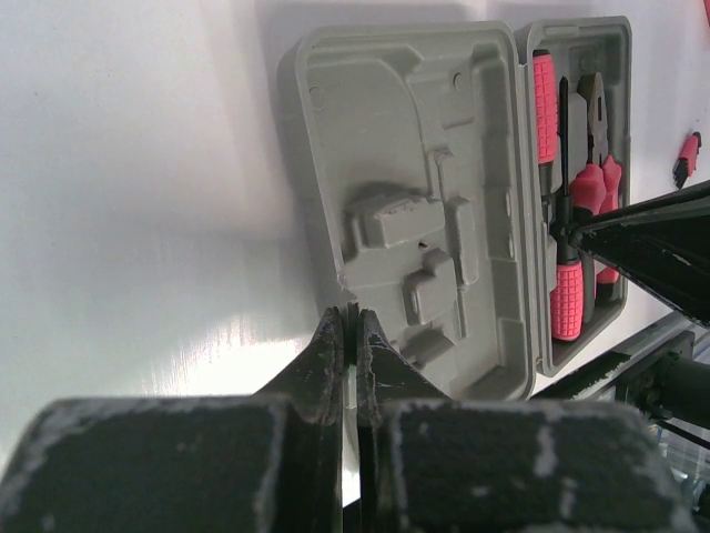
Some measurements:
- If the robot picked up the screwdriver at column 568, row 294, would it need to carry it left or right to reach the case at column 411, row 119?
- Left
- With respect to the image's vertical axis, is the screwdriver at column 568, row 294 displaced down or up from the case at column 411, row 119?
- Down
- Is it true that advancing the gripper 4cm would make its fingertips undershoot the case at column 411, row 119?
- Yep
